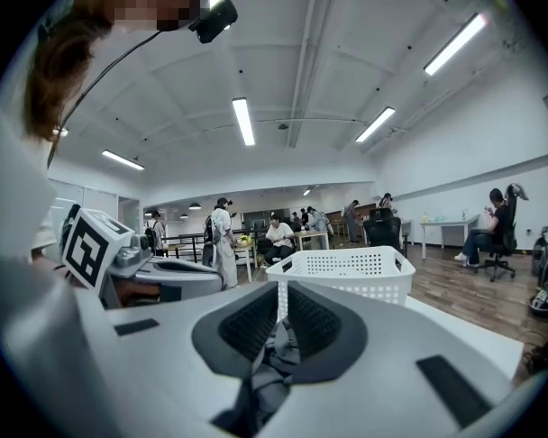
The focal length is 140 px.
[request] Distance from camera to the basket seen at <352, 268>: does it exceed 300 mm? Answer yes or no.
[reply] Yes.
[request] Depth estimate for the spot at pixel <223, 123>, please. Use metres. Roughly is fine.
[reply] Its depth is about 2.87 m.
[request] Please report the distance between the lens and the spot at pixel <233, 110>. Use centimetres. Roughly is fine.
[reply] I'd estimate 250 cm.
